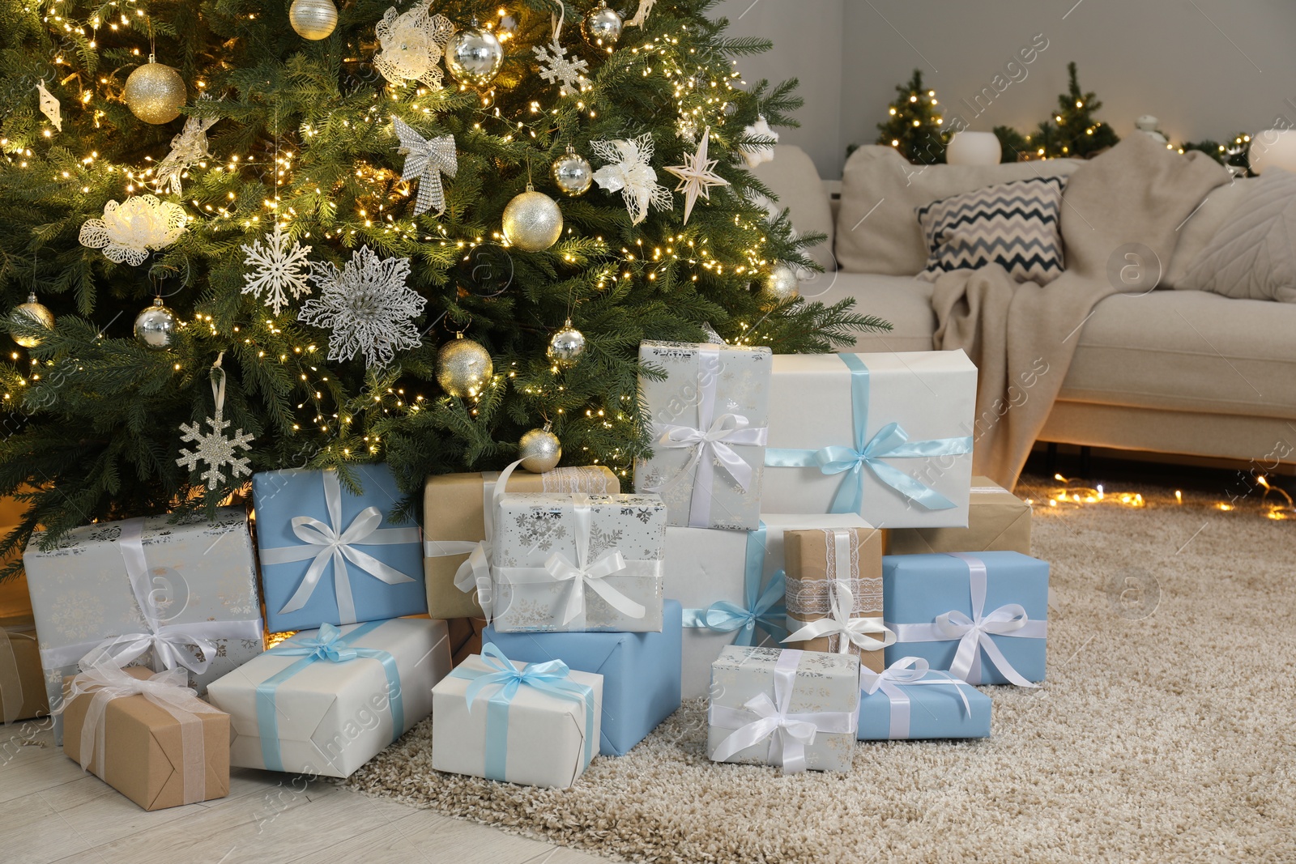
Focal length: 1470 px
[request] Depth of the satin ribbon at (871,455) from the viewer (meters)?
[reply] Around 2.33 meters.
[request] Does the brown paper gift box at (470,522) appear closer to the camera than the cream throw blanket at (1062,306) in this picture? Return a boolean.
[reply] True
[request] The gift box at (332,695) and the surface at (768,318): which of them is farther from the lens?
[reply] The surface at (768,318).
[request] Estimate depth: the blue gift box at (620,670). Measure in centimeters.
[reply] Around 204 centimeters.
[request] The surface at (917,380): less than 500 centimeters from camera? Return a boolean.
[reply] True
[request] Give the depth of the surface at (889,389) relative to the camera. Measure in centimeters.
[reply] Around 232 centimeters.
